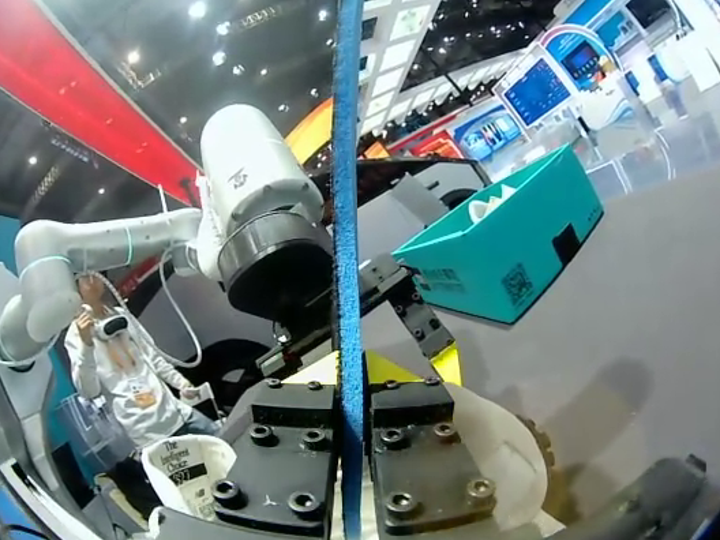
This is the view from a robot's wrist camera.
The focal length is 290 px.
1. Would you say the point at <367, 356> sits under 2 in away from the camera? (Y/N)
N
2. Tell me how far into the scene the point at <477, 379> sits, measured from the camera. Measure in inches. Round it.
around 11 in
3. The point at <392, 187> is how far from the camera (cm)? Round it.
around 272 cm
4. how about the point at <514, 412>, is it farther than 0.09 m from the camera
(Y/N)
Y
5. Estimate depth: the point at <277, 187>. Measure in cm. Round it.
around 22 cm
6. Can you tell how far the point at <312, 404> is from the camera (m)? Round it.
around 0.08 m
